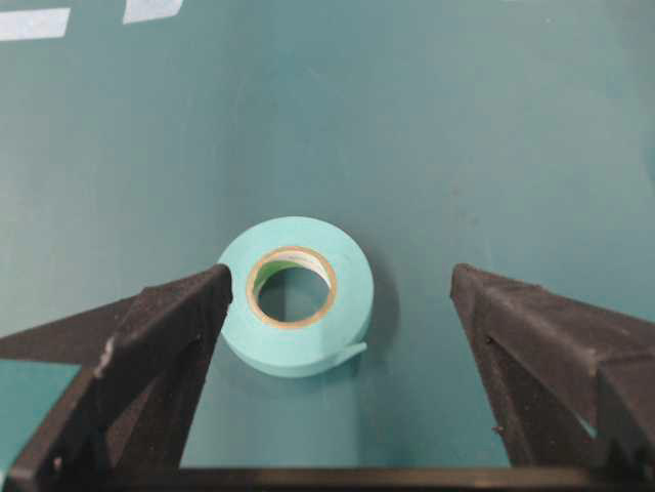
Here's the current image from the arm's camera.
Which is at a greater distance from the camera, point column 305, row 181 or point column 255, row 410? Point column 305, row 181.
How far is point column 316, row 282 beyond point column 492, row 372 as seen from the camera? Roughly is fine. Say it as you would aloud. Ten centimetres.
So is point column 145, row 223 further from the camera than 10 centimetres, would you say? Yes.
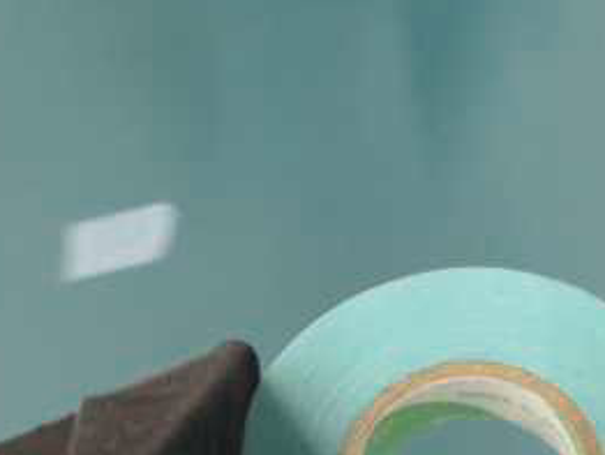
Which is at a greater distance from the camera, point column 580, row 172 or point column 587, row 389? Point column 580, row 172.
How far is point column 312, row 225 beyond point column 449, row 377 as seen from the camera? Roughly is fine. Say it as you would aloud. Twenty-three centimetres.
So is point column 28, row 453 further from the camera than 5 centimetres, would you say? Yes.
